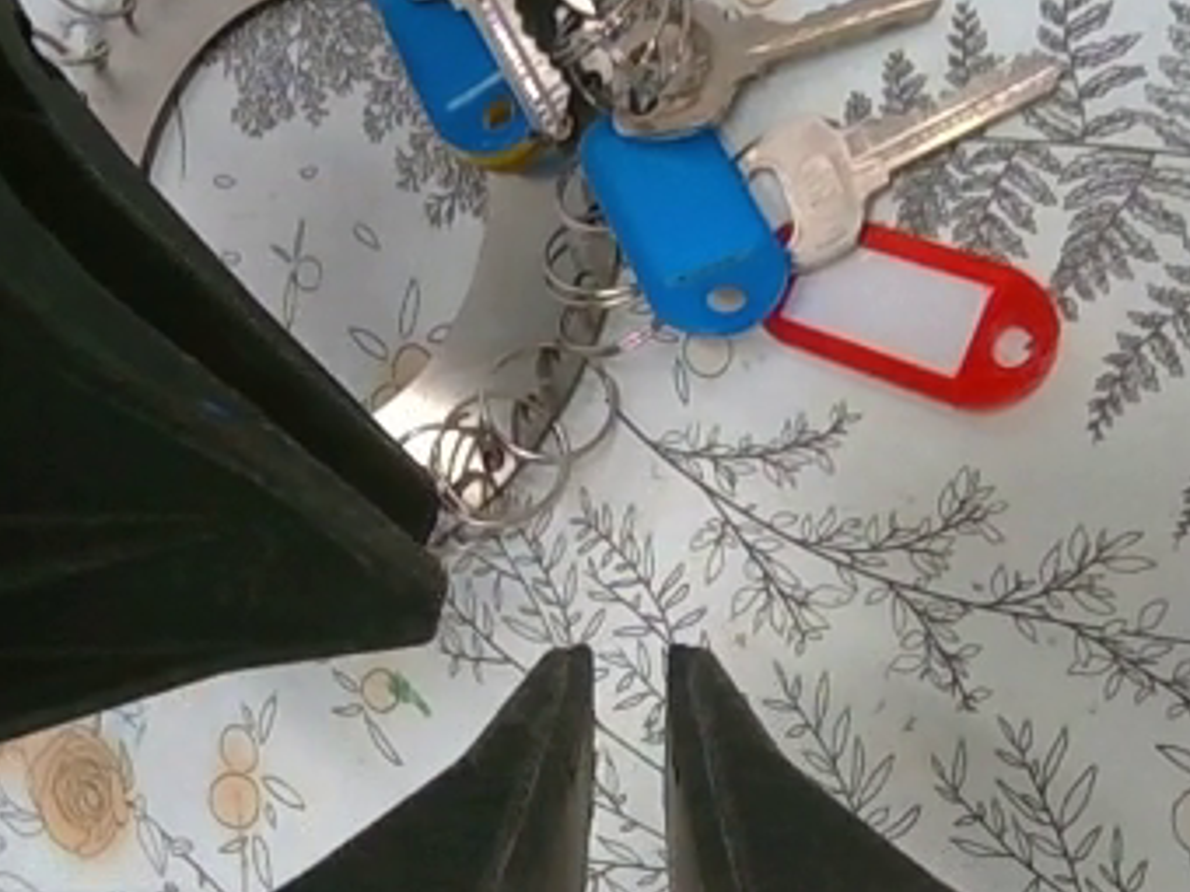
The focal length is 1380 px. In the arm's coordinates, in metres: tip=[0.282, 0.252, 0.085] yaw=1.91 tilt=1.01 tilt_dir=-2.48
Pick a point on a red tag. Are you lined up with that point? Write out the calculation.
Red tag: pixel (953, 327)
Going straight down, the gripper lands at: (840, 652)
Gap right in the picture ≈ 0.019 m
Gap up in the picture ≈ 0.048 m
Picture right, in the arm's axes = (cos(yaw), sin(yaw)) = (cos(1.91), sin(1.91)) = (-0.333, 0.943)
Picture up, in the arm's axes = (-sin(yaw), cos(yaw)) = (-0.943, -0.333)
Move = gap right × picture right + gap up × picture up = 0.019 × (-0.333, 0.943) + 0.048 × (-0.943, -0.333) = (-0.052, 0.002) m
Goal = tip + move = (0.282, 0.252) + (-0.052, 0.002) = (0.230, 0.254) m
Distance to move = √((-0.052)² + 0.002²) = 0.052 m
Lined up (within 0.02 m)? 0.052 ≥ 0.02, so no
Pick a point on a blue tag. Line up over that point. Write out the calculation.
Blue tag: pixel (446, 57)
Going straight down, the gripper lands at: (840, 652)
Gap right in the picture ≈ -0.063 m
Gap up in the picture ≈ 0.100 m
Picture right, in the arm's axes = (cos(yaw), sin(yaw)) = (cos(1.91), sin(1.91)) = (-0.333, 0.943)
Picture up, in the arm's axes = (-sin(yaw), cos(yaw)) = (-0.943, -0.333)
Move = gap right × picture right + gap up × picture up = -0.063 × (-0.333, 0.943) + 0.100 × (-0.943, -0.333) = (-0.073, -0.093) m
Goal = tip + move = (0.282, 0.252) + (-0.073, -0.093) = (0.209, 0.159) m
Distance to move = √((-0.073)² + (-0.093)²) = 0.118 m
Already lined up (within 0.02 m)? 0.118 ≥ 0.02, so no
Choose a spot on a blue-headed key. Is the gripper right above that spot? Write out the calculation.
Blue-headed key: pixel (712, 267)
Going straight down, the gripper lands at: (840, 652)
Gap right in the picture ≈ -0.014 m
Gap up in the picture ≈ 0.058 m
Picture right, in the arm's axes = (cos(yaw), sin(yaw)) = (cos(1.91), sin(1.91)) = (-0.333, 0.943)
Picture up, in the arm's axes = (-sin(yaw), cos(yaw)) = (-0.943, -0.333)
Move = gap right × picture right + gap up × picture up = -0.014 × (-0.333, 0.943) + 0.058 × (-0.943, -0.333) = (-0.050, -0.033) m
Goal = tip + move = (0.282, 0.252) + (-0.050, -0.033) = (0.232, 0.219) m
Distance to move = √((-0.050)² + (-0.033)²) = 0.060 m
Lined up (within 0.02 m)? 0.060 ≥ 0.02, so no
